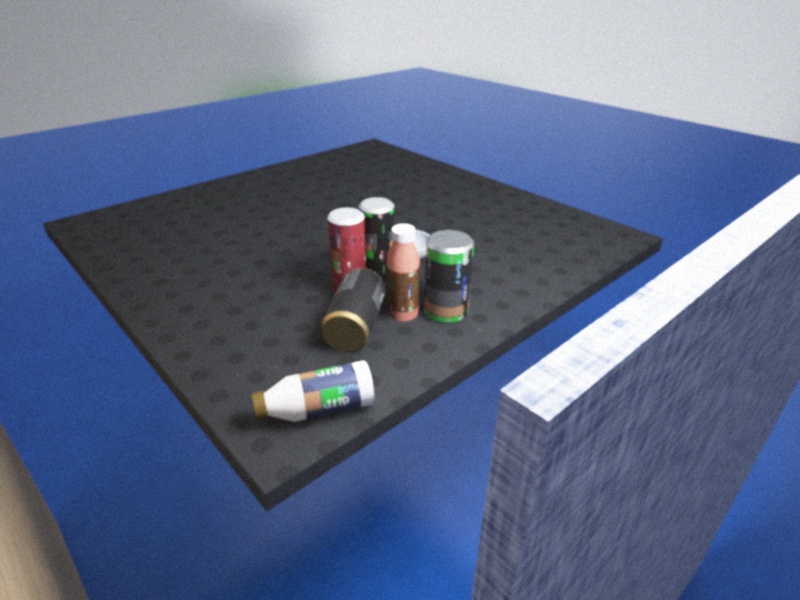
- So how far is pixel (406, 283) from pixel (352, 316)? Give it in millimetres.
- 103 millimeters
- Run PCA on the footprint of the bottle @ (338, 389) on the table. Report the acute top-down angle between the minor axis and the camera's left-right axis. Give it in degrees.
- 72°
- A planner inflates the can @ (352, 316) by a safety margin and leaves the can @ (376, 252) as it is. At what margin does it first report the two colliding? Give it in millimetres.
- 51 millimeters
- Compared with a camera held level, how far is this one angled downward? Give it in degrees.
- 33°
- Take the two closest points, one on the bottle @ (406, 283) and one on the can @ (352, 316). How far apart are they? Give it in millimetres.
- 5 millimeters
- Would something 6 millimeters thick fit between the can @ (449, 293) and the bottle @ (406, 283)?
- yes
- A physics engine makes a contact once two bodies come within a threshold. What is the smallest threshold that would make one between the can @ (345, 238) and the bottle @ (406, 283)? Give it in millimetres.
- 52 millimeters
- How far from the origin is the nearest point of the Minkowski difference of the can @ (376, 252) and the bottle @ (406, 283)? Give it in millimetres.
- 55 millimeters
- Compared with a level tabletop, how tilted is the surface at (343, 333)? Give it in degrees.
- 90°
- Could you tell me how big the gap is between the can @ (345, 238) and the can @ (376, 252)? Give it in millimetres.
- 6 millimeters
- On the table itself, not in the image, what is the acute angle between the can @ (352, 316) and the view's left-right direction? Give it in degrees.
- 81°
